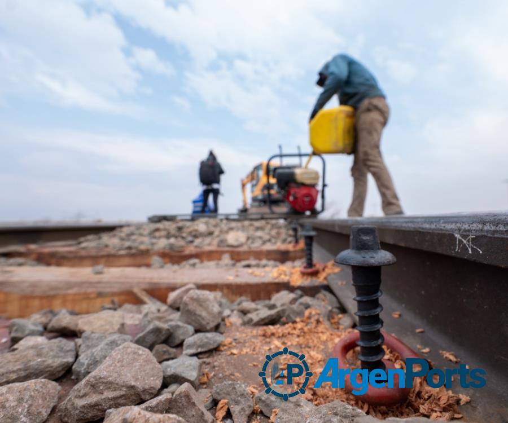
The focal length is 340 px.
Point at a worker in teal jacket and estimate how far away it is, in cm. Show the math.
Position in the image: (366, 127)
Endpoints: (342, 54), (386, 214)
Apparent size = sqrt((386 - 342)^2 + (214 - 54)^2) = 166 px
True size: about 139.5 cm
Depth = focal length * true size / apparent size = 340 * 139.5 / 166 = 285.7 cm
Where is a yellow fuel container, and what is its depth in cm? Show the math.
Position in the image: (333, 131)
Endpoints: (316, 153), (350, 106)
Apparent size = sqrt((350 - 316)^2 + (153 - 106)^2) = 58 px
True size: about 51.6 cm
Depth = focal length * true size / apparent size = 340 * 51.6 / 58 = 302.5 cm
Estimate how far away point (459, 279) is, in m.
0.886
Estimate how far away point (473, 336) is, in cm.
83.8
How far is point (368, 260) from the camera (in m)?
0.816
